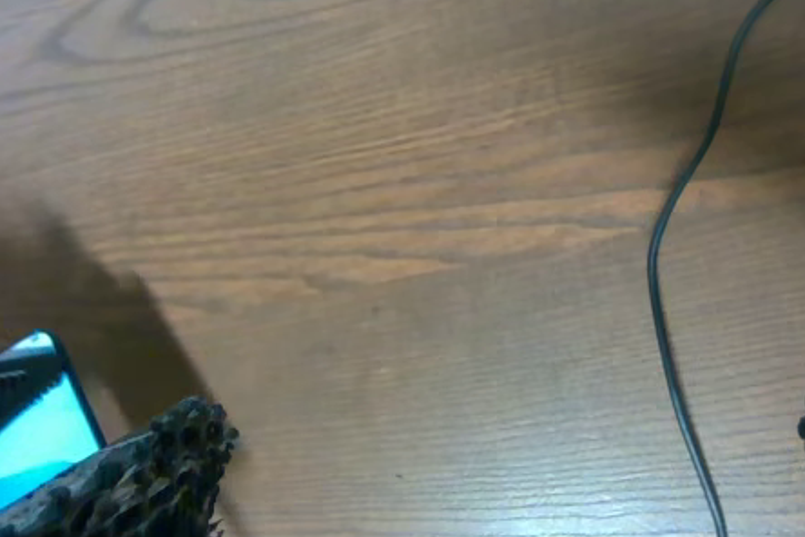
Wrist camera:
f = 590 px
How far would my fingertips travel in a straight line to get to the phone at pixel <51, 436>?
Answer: 35.2 cm
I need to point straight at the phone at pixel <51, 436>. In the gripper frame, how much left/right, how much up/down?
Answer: left by 24.9 cm, then down by 17.8 cm
